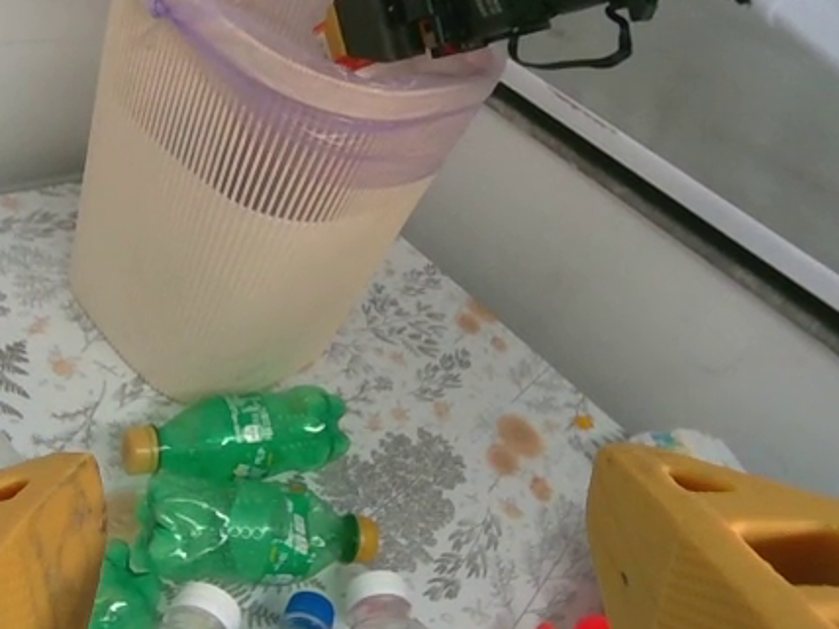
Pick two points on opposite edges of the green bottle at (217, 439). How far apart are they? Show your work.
True size ≈ 15.2 cm
Edge pixels: (124, 451), (338, 425)
Size in the image = sqrt((338 - 124)^2 + (451 - 425)^2) = 216 px
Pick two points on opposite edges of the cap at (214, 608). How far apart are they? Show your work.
True size ≈ 3.6 cm
Edge pixels: (181, 589), (239, 622)
Size in the image = sqrt((239 - 181)^2 + (622 - 589)^2) = 67 px
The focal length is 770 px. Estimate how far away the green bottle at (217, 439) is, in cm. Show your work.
Distance from the camera = focal length * true size / size in the image = 770 * 15.2 / 216 = 54.2 cm
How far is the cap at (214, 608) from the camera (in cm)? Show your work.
Distance from the camera = focal length * true size / size in the image = 770 * 3.6 / 67 = 41.4 cm
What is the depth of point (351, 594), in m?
0.477
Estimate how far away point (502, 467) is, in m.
0.659
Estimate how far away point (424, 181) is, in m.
0.565
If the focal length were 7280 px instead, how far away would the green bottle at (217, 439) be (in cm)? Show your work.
Distance from the camera = focal length * true size / size in the image = 7280 * 15.2 / 216 = 512.3 cm
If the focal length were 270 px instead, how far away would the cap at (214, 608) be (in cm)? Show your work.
Distance from the camera = focal length * true size / size in the image = 270 * 3.6 / 67 = 14.5 cm
